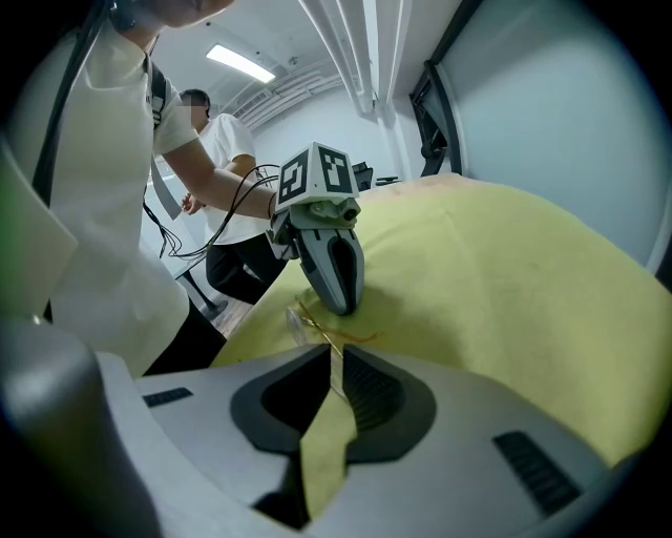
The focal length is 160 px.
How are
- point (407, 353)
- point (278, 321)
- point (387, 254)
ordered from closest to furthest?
1. point (407, 353)
2. point (278, 321)
3. point (387, 254)

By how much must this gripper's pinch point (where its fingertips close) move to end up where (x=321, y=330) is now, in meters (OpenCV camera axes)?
(-0.011, 0.025, 0.072)

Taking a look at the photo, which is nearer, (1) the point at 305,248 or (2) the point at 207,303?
(1) the point at 305,248

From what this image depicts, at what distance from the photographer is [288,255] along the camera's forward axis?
212mm

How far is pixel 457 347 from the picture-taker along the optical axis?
11.1 cm

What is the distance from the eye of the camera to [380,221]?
0.41 meters

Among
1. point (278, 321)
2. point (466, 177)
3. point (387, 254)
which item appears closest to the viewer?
point (278, 321)

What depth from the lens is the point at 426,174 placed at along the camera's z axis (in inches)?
46.39

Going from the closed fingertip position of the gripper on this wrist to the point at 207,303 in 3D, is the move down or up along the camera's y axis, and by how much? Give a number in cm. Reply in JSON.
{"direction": "down", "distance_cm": 45.5}

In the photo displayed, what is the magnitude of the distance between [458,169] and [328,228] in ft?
5.43

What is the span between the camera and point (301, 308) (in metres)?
0.22

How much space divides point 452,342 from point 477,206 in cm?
40.8

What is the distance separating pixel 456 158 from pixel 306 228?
1669 millimetres

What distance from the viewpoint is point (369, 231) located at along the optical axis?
376mm

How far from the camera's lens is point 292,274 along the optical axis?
314mm

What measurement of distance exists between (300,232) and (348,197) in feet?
0.21

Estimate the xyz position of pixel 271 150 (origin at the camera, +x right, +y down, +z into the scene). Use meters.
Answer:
(-1.346, -2.342, 2.659)

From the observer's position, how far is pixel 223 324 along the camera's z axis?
141.8cm

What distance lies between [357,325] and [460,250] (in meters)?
0.20

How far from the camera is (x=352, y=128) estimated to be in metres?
2.22

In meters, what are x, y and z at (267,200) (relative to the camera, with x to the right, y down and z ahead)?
(-0.123, -0.114, 0.251)

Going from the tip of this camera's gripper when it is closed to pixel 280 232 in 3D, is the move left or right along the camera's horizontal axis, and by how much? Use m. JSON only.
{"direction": "left", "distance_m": 0.057}

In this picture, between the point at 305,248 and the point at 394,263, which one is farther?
the point at 394,263

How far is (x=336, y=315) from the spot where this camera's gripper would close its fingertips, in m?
0.09

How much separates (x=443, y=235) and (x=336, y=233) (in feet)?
0.71

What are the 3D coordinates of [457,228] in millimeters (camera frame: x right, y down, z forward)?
(241, -73, 266)

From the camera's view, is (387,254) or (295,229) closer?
(295,229)
